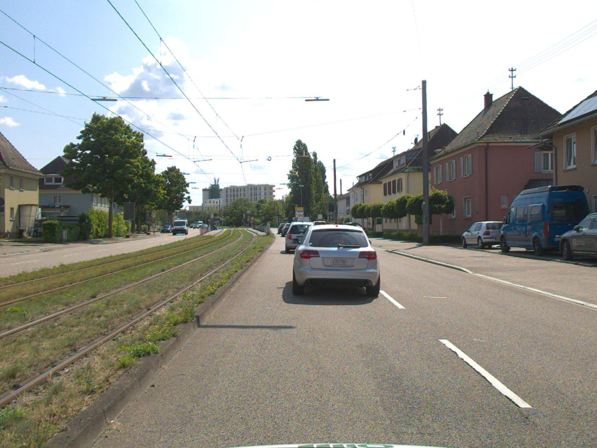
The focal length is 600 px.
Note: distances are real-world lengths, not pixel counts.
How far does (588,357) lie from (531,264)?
14.2m

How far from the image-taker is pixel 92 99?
132 feet

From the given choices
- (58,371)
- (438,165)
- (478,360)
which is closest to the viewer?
(58,371)

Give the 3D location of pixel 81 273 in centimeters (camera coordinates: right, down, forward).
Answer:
(-668, 146, 1874)

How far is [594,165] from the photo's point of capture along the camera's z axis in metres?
26.1

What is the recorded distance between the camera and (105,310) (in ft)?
34.4

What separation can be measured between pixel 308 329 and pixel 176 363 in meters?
2.50

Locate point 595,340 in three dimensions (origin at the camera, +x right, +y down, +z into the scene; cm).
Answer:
(397, 149, 797)

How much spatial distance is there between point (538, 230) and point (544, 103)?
843 inches

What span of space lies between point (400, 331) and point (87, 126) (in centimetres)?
5886

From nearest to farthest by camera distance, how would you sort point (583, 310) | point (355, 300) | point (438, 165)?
1. point (583, 310)
2. point (355, 300)
3. point (438, 165)

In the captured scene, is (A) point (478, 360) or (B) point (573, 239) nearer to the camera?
(A) point (478, 360)

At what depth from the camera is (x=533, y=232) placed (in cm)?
2585

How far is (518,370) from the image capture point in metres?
6.31

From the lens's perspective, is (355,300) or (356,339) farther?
(355,300)

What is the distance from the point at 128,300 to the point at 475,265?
1310cm

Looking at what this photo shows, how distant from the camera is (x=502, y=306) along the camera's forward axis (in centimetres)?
1116

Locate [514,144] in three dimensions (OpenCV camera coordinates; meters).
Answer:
(15.12, -5.28, 41.73)

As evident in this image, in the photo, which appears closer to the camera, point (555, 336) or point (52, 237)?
point (555, 336)

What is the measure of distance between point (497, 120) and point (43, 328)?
3937 centimetres

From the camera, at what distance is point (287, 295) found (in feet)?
41.4

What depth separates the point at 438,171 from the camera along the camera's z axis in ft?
171

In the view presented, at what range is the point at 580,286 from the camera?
47.3 ft
